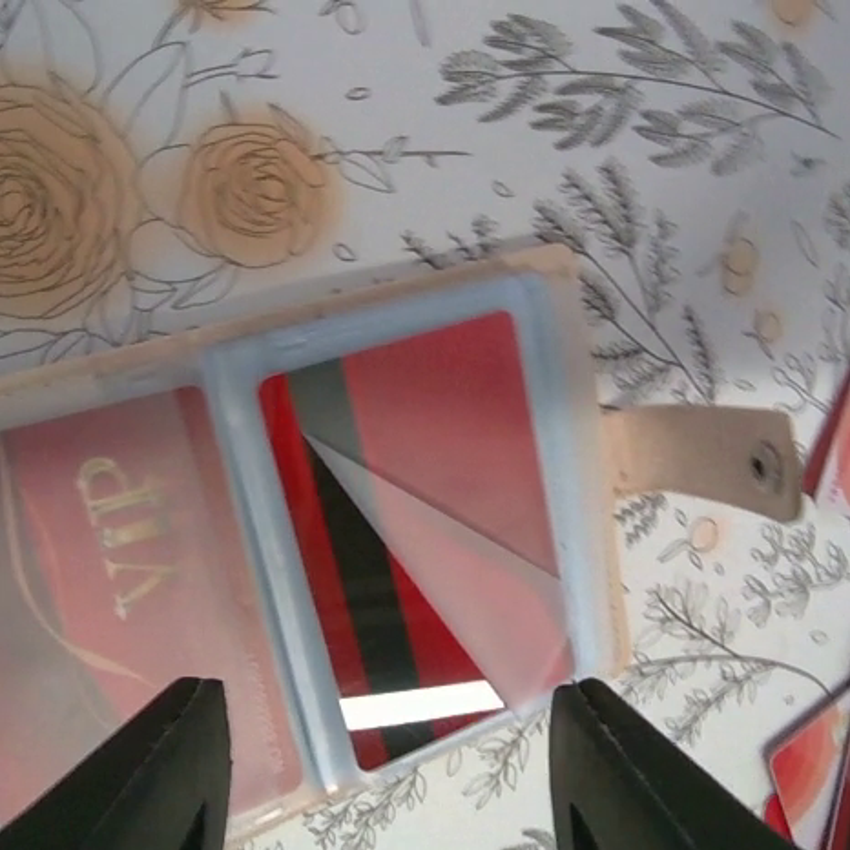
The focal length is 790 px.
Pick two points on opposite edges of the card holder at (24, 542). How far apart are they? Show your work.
Actual size ≈ 9.9 cm
Edges: (212, 327), (327, 798)
Apparent size = √((327 - 212)² + (798 - 327)²) = 485 px
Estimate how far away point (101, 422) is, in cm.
14.0
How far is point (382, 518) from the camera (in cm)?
15.5
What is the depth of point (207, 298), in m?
0.146
